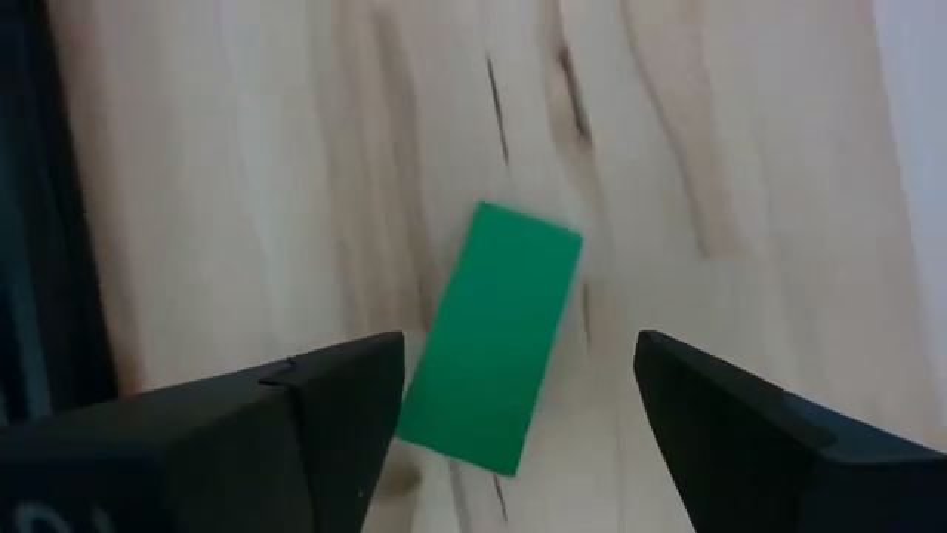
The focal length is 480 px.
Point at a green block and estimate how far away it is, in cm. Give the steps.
Location: (496, 339)
Opposite edges: (453, 458), (525, 214)
Apparent size = sqrt((525 - 453)^2 + (458 - 214)^2) = 254 px
Physical size ≈ 6.1 cm
Depth = focal length * physical size / apparent size = 480 * 6.1 / 254 = 11.5 cm
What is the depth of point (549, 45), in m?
0.125
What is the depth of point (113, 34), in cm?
13.3
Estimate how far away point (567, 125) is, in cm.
12.5
